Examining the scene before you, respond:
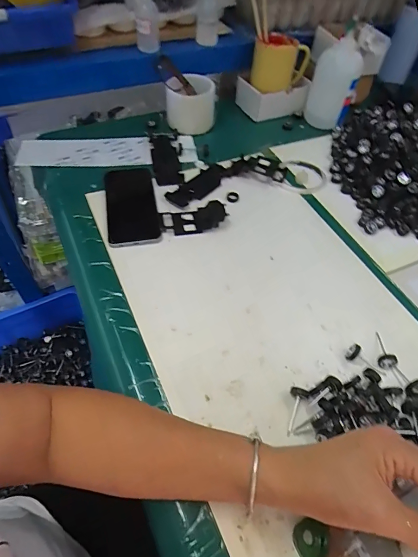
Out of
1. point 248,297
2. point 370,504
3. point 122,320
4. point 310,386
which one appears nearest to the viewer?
point 370,504

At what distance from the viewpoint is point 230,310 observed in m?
0.44

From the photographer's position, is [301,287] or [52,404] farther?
[301,287]

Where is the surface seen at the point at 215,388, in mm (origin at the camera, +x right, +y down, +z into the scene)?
(7, 116, 377)

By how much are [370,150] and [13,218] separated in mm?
1028

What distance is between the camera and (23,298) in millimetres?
986

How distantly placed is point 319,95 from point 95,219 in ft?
1.58

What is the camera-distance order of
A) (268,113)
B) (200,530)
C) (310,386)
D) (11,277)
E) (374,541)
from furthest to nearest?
(11,277) > (268,113) > (310,386) > (200,530) > (374,541)

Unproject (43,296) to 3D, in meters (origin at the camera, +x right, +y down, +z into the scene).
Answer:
(-0.455, 0.050, 0.978)

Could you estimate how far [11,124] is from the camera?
91.3cm

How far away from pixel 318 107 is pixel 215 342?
1.730ft

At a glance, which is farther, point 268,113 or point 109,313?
point 268,113

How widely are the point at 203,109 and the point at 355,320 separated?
1.474 feet

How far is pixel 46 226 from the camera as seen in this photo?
80.9 cm

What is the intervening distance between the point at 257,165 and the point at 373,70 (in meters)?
0.36

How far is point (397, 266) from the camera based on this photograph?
0.50 metres

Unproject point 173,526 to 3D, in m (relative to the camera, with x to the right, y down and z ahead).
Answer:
(-0.030, 0.211, 0.303)

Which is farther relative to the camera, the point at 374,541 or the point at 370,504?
the point at 374,541

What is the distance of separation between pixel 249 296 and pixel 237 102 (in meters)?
0.47

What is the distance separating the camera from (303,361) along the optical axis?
0.40 meters

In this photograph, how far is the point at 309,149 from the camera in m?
0.66

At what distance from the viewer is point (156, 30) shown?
0.60m

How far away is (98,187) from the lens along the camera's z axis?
567 millimetres
